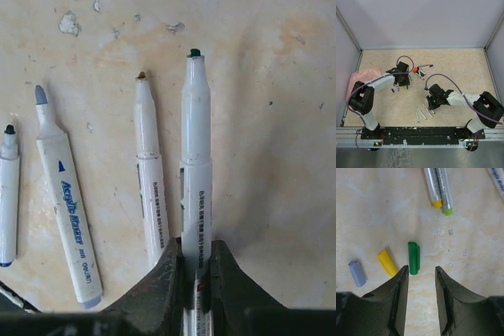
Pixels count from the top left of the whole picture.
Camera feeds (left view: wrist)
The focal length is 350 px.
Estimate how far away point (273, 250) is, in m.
0.144
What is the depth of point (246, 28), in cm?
11.2
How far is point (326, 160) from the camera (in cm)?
12.2
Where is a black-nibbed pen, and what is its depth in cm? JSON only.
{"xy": [7, 206], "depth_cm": 17.4}
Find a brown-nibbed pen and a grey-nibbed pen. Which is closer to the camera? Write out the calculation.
Brown-nibbed pen: pixel (146, 171), depth ≈ 13.7 cm
Grey-nibbed pen: pixel (68, 219), depth ≈ 16.0 cm
Comparison: 13.7 < 16.0
Closer to the camera: brown-nibbed pen
